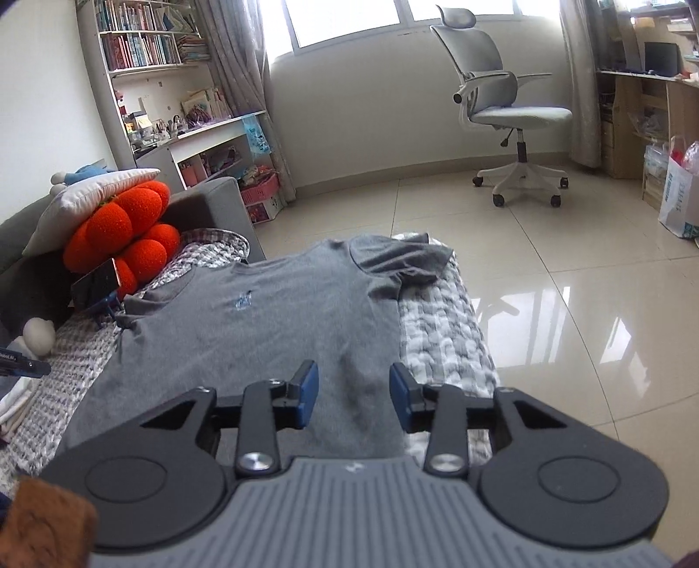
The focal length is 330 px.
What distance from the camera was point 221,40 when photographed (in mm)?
1552

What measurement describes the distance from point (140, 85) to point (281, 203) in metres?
1.31

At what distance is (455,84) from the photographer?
1705 mm

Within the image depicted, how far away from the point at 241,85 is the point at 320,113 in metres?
0.59

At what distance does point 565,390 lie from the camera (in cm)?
60.3

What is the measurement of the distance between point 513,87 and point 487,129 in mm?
425

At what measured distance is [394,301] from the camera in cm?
37.6

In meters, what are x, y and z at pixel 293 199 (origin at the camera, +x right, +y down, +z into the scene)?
(-0.411, -0.652, 2.257)

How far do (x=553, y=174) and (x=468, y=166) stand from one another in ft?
2.15

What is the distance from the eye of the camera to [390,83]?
1.79 metres

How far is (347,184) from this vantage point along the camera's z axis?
7.329 feet

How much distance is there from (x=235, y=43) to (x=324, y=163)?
110.5 cm

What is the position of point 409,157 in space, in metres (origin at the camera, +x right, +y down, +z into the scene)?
(0.397, -0.909, 2.062)

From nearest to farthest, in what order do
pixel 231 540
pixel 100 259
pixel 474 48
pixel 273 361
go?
1. pixel 231 540
2. pixel 273 361
3. pixel 100 259
4. pixel 474 48

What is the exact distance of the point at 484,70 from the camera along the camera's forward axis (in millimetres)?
1327

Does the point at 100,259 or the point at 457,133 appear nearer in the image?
the point at 100,259

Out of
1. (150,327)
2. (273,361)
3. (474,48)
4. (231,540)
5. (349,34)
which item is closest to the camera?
(231,540)

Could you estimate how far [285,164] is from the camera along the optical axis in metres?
2.13

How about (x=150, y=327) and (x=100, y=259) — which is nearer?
(x=150, y=327)

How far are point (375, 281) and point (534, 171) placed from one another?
1.50 metres

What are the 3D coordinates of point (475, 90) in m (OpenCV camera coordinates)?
(0.600, -0.965, 1.270)

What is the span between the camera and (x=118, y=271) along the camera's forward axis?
64.3 centimetres

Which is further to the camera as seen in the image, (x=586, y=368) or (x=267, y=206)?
(x=267, y=206)
